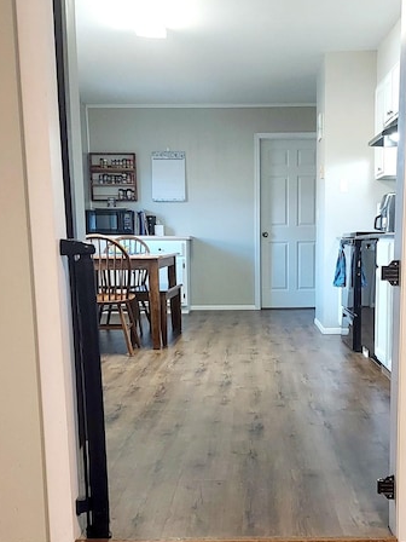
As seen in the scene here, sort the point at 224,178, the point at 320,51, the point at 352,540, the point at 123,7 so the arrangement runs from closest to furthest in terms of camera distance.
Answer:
the point at 352,540
the point at 123,7
the point at 320,51
the point at 224,178

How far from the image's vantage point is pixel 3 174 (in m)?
1.51

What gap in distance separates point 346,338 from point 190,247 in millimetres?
2976

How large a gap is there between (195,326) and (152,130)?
2663 millimetres

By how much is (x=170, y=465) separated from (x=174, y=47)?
3.89m

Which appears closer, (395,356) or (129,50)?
(395,356)

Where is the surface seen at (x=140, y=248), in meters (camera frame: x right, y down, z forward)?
(-0.61, -0.21, 6.43)

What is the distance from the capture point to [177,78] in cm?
643

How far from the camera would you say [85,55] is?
5591mm

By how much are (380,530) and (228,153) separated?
254 inches

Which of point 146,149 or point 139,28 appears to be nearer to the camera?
point 139,28

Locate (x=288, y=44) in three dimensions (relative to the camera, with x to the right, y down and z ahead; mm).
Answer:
(688, -1774, 5191)

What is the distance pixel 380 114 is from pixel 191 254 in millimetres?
3334

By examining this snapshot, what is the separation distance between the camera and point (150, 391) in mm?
3569

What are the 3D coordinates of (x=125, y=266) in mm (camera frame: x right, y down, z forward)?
(-564, -19, 4732)

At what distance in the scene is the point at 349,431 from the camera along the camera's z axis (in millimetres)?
2673

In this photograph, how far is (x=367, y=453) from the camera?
7.76 feet

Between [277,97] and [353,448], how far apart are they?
5.48m

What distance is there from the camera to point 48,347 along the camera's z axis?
4.96ft

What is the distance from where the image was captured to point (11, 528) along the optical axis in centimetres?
153

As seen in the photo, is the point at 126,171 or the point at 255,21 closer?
the point at 255,21

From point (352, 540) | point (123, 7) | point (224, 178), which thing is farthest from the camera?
point (224, 178)

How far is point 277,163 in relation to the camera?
766 cm
